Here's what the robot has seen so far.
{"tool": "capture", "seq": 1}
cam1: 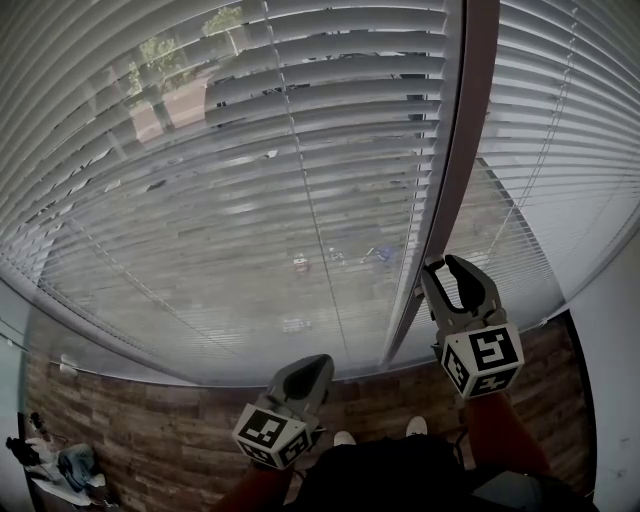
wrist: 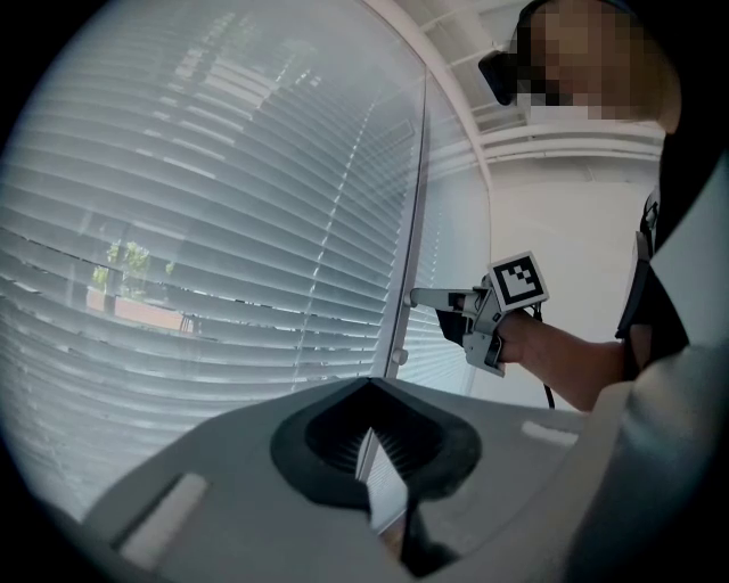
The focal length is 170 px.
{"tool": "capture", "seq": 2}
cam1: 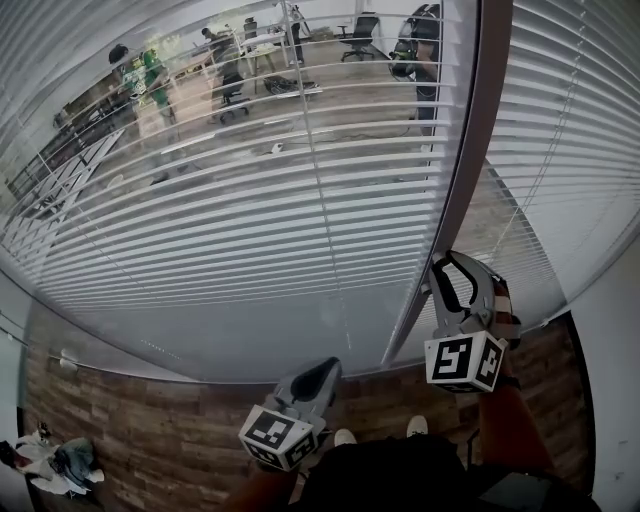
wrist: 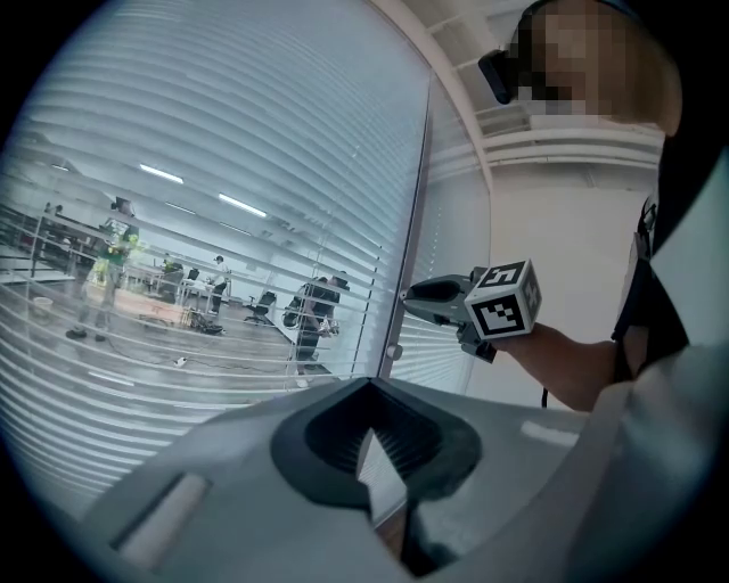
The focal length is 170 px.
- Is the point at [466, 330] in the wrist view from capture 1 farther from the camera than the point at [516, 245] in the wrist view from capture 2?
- No.
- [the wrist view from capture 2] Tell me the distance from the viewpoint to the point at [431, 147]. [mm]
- 434 mm.
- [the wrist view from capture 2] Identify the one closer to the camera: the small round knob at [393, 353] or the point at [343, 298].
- The point at [343, 298].
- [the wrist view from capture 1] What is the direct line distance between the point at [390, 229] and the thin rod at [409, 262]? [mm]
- 77 mm.
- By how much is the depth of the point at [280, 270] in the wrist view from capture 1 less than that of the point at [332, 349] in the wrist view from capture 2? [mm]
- 72 mm.
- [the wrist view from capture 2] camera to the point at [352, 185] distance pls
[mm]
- 259 mm.
